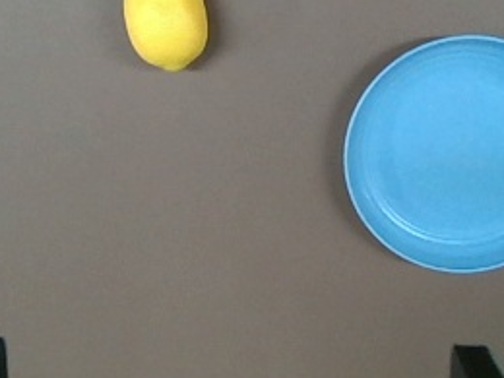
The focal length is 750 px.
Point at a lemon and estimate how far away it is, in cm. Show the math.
Position in the image: (165, 10)
Edges: (125, 12), (206, 12)
Apparent size = 206 - 125 = 81 px
Actual size ≈ 6.1 cm
Distance from the camera = focal length · actual size / apparent size = 750 · 6.1 / 81 = 56.5 cm
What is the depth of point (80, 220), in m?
0.66
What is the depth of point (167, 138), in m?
0.64
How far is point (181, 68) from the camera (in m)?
0.63
